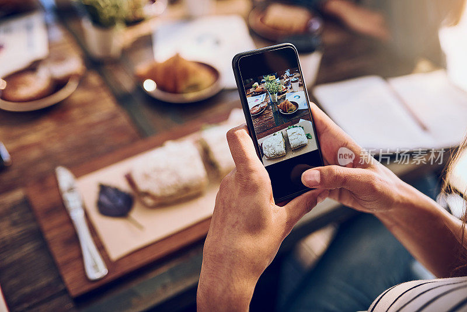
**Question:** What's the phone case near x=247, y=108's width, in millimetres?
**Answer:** 61 mm.

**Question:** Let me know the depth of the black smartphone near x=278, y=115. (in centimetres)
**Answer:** 39.3 cm.

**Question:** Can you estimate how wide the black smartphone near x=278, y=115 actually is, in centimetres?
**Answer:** 6.3 cm.

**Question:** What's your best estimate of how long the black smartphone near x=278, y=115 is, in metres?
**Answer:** 0.145 m.

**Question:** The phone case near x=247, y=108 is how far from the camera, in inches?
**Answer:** 15.1 in.

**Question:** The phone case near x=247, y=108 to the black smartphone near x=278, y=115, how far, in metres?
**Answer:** 0.032 m.

